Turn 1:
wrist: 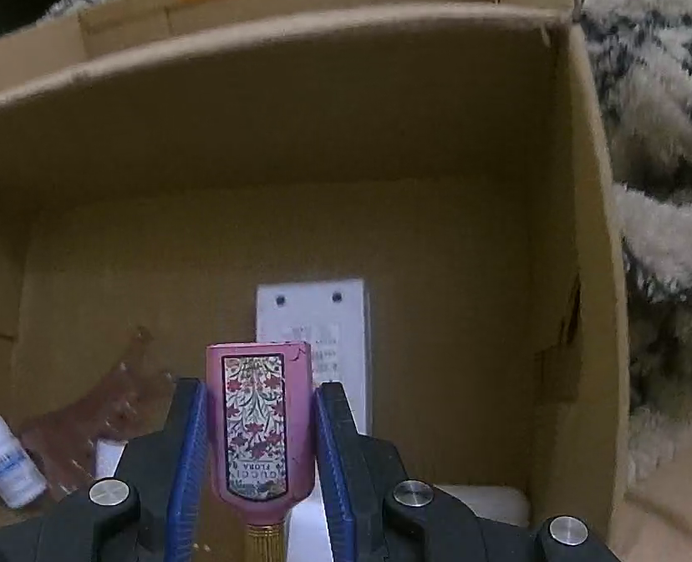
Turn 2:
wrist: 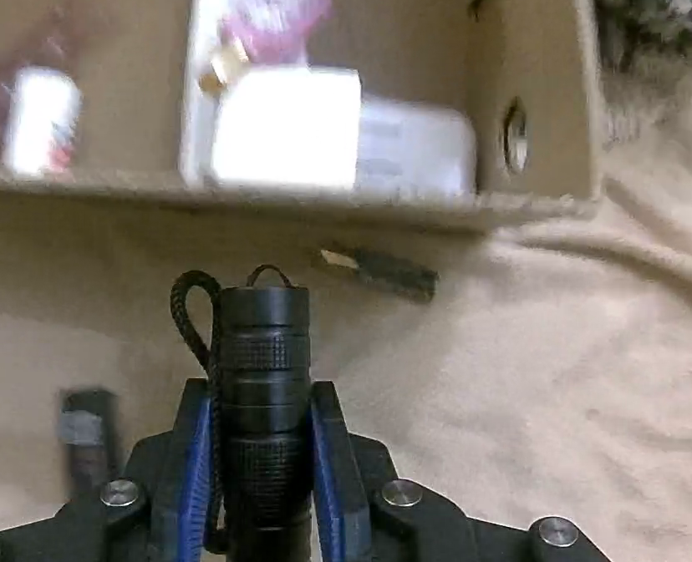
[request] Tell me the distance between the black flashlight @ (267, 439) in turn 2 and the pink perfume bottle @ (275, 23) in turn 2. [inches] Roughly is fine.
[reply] 6 inches
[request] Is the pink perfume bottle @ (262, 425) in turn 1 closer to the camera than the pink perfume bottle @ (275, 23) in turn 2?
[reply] yes
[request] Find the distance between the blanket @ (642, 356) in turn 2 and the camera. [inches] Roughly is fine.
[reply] 8 inches
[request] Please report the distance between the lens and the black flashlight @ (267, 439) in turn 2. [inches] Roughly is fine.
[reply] 4 inches
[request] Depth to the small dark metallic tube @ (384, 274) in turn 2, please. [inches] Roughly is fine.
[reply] 8 inches
